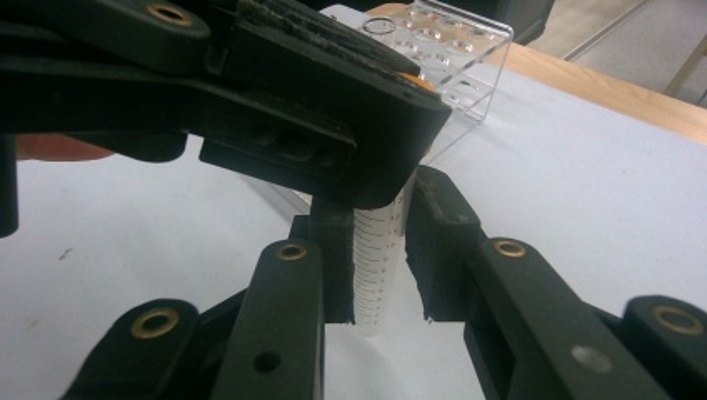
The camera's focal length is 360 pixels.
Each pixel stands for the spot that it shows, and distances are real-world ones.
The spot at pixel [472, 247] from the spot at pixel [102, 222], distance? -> 22.9 cm
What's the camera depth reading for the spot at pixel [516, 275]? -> 6.3 cm
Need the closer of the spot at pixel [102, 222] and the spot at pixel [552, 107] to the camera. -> the spot at pixel [102, 222]
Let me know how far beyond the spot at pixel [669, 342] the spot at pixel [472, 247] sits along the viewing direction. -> 2.4 cm
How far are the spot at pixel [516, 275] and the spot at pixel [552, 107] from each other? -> 28.9 cm
